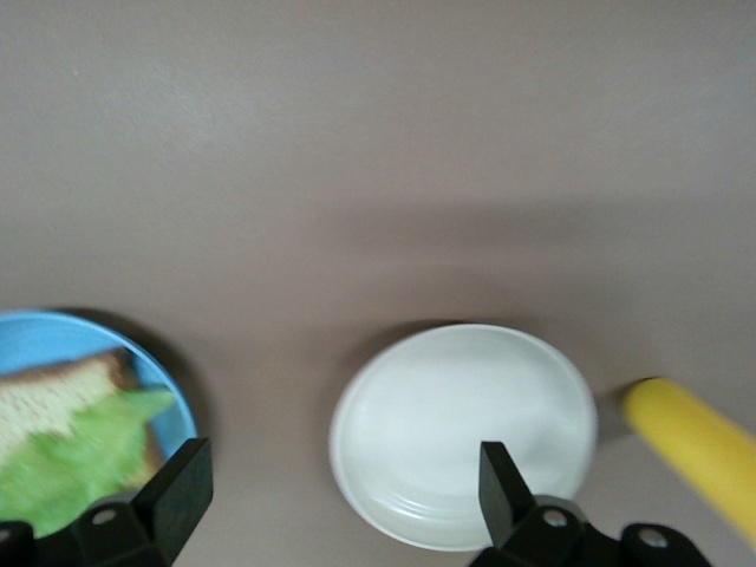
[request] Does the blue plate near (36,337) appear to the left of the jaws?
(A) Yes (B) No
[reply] (A) Yes
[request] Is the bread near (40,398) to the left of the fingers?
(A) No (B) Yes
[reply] (B) Yes
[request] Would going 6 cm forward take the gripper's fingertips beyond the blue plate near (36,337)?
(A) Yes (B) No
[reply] (B) No
